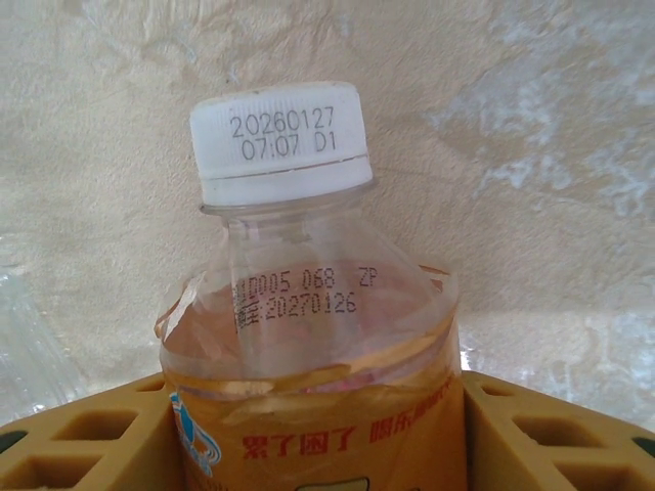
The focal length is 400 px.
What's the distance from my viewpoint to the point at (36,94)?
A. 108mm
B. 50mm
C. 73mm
A
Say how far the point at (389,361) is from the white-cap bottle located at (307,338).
14mm
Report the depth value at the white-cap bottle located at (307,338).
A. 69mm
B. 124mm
A
